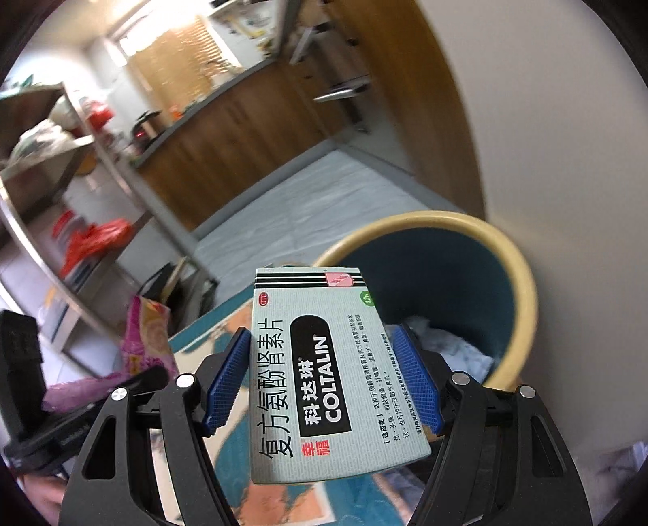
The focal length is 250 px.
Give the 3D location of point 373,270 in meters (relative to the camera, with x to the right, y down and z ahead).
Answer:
(0.065, 0.003, 0.336)

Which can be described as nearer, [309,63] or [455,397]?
[455,397]

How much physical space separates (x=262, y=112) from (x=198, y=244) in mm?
1033

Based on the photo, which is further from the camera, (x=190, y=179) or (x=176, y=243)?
(x=190, y=179)

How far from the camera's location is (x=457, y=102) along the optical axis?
26.8 centimetres

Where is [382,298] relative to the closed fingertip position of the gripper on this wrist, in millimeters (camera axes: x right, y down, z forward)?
(84, 9, 230)

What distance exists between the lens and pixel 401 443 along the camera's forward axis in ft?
0.249

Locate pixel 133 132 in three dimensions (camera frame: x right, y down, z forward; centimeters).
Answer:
(-139.8, -98.6, 120.5)

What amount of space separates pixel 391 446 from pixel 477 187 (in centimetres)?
43.1

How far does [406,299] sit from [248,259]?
843 millimetres

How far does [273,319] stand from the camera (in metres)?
0.125

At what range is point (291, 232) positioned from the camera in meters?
1.034

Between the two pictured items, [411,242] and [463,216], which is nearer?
[463,216]

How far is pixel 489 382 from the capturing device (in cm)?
12.9

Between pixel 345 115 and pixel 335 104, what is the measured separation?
81 mm

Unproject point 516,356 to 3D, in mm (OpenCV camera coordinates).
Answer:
(133, 62, 127)

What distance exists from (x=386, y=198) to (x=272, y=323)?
81.4cm

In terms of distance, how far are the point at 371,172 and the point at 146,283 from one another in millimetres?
1174

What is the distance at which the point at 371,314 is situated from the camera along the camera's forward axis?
133 mm

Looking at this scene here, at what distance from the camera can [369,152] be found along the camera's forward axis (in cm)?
89.2

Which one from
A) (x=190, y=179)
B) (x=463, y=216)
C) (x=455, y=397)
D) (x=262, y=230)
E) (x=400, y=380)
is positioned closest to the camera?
(x=455, y=397)

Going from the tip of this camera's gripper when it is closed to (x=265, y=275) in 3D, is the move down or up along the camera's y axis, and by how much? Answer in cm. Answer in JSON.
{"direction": "up", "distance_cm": 3.1}

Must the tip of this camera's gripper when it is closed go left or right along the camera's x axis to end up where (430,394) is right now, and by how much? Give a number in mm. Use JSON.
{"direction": "right", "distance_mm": 35}

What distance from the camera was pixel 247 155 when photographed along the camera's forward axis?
1.454 m

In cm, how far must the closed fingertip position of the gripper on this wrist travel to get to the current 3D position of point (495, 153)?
18.7

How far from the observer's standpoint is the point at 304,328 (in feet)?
0.402

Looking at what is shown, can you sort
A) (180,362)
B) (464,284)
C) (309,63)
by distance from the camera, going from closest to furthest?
(464,284), (180,362), (309,63)
